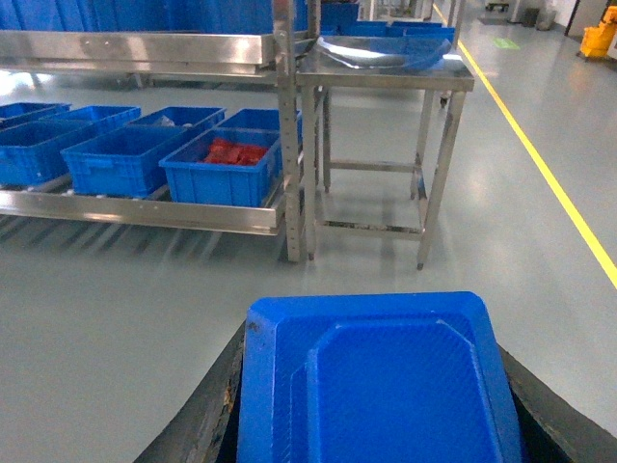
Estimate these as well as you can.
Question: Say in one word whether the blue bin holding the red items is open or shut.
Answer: Open

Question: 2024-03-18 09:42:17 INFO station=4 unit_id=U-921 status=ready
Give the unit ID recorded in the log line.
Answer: The unit ID recorded is U-921.

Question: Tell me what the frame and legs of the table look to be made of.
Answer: They seem to be made of metal, probably stainless steel.

Question: the bottom shelf at <145, 209> further from lens than the spot at pixel <407, 307>
True or false?
Answer: true

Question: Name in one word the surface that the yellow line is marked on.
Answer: Floor

